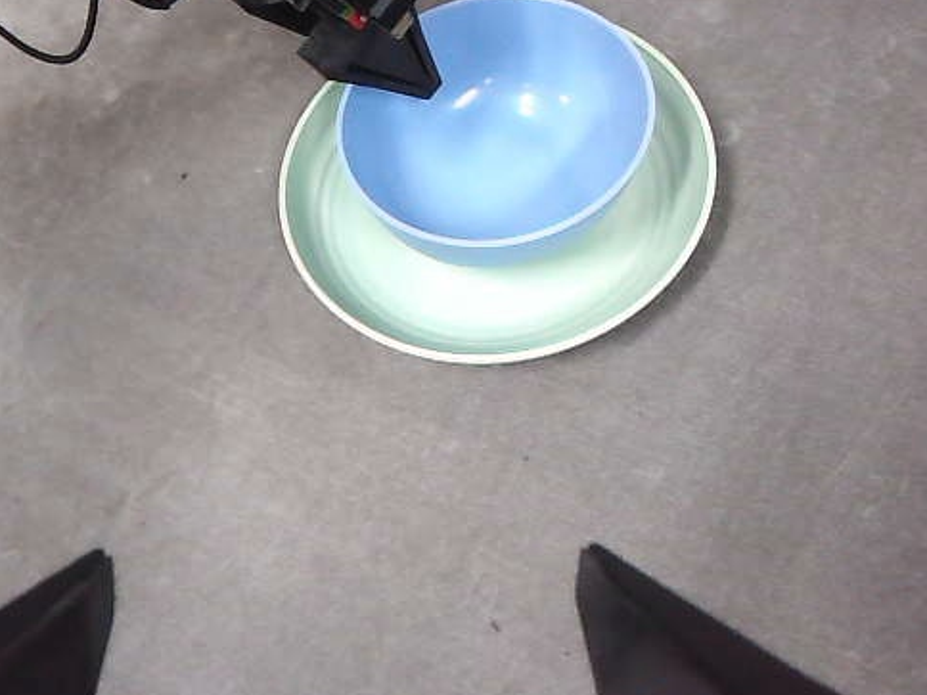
### How far away is the plate @ (429,309) from the hand's fingertips? Use metres.
My estimate: 0.288 m.

### the depth at the bowl @ (485,175)? Use metres.
The camera is 0.427 m from the bowl @ (485,175).

### Do I correct left or right to get aligned with the bowl @ (485,175)?
Right, no doubt.

